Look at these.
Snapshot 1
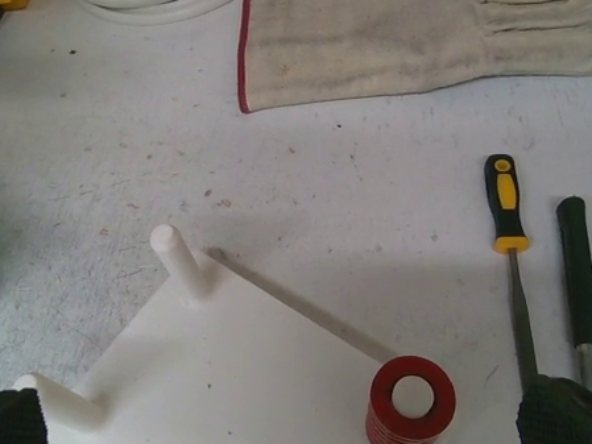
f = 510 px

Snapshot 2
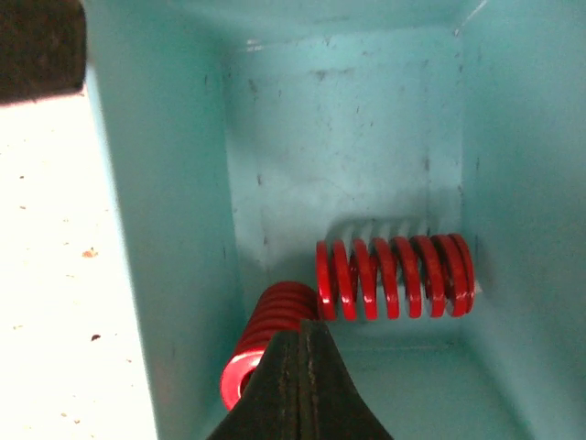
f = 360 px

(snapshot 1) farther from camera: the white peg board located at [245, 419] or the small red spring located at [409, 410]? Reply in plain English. Between the white peg board located at [245, 419] and the small red spring located at [409, 410], the more distant from the lens is the white peg board.
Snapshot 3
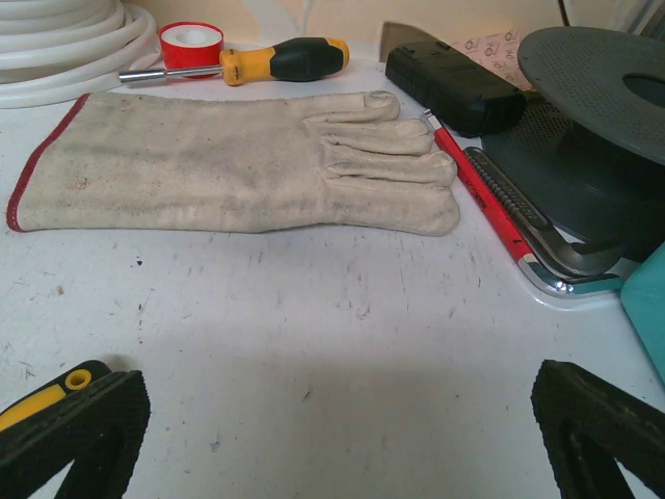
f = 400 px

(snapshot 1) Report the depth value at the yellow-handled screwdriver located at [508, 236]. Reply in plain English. The z-distance from the camera to the yellow-handled screwdriver located at [508, 236] is 27.7 cm.
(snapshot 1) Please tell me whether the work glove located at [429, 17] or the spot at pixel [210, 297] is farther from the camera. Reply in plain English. Comparing the work glove located at [429, 17] with the spot at pixel [210, 297], the object at greater depth is the work glove located at [429, 17].
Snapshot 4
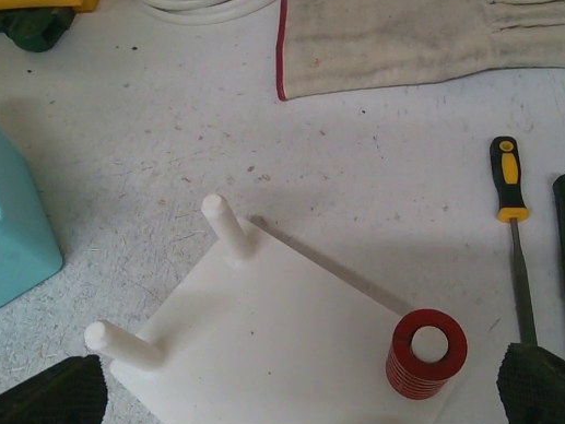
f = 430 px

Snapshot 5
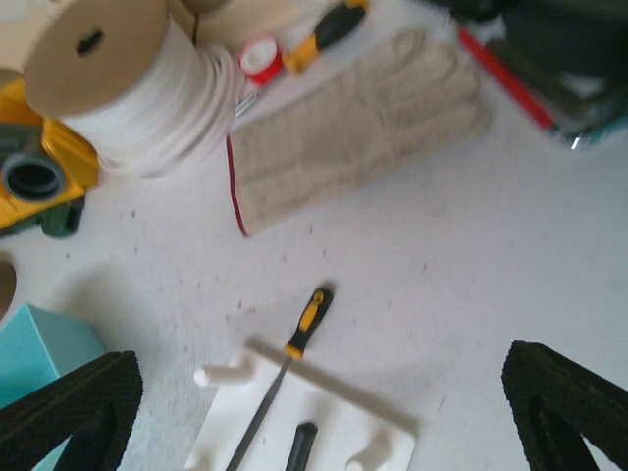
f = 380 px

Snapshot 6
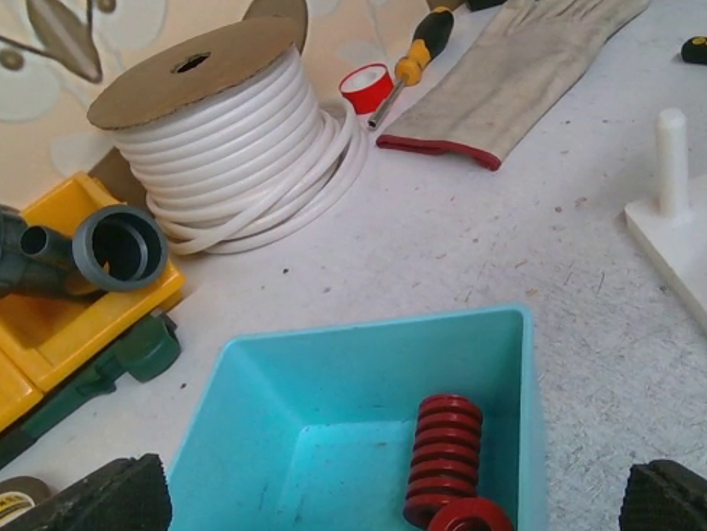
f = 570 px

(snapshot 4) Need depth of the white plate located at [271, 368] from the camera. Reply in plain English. From where the picture was taken, the white plate located at [271, 368] is about 22.6 cm away.
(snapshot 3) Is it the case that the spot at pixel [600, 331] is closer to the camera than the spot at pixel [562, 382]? Nope.
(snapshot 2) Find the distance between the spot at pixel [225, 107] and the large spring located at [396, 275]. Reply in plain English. Measured point to point, the spot at pixel [225, 107] and the large spring located at [396, 275] are 9.0 cm apart.
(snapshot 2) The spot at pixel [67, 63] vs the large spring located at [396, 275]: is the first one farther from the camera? Nope.
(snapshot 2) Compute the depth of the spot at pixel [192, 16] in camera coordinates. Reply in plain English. The distance between the camera and the spot at pixel [192, 16] comes out to 10.7 cm.
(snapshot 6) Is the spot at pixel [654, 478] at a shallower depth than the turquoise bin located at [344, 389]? Yep.
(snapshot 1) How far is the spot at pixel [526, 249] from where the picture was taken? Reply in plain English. The range from the camera to the spot at pixel [526, 249] is 28.2 cm.
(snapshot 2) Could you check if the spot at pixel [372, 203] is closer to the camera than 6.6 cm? Nope.
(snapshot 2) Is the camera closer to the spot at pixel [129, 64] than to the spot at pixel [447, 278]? Yep.
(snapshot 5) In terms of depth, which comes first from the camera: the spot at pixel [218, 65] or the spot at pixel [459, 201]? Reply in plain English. Comparing how far the spot at pixel [218, 65] and the spot at pixel [459, 201] are from the camera, the nearer is the spot at pixel [459, 201].
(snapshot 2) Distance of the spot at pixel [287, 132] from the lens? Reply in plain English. The depth at the spot at pixel [287, 132] is 14.0 cm.
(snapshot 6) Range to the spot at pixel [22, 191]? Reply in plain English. The spot at pixel [22, 191] appears at a camera distance of 50.0 cm.
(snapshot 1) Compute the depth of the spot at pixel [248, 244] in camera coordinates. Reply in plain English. Measured from the camera, the spot at pixel [248, 244] is 29.9 cm away.
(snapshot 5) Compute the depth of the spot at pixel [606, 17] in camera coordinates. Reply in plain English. The distance from the camera to the spot at pixel [606, 17] is 28.5 cm.
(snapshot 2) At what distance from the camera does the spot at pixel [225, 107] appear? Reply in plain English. Seen from the camera, the spot at pixel [225, 107] lies at a depth of 14.0 cm.
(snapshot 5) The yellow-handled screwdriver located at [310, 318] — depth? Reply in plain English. In camera coordinates, the yellow-handled screwdriver located at [310, 318] has a depth of 30.7 cm.
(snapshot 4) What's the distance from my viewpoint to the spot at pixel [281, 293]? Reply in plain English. The spot at pixel [281, 293] sits 25.1 cm from the camera.
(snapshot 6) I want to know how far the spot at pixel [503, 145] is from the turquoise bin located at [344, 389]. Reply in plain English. A straight line from the spot at pixel [503, 145] to the turquoise bin located at [344, 389] would be 22.3 cm long.
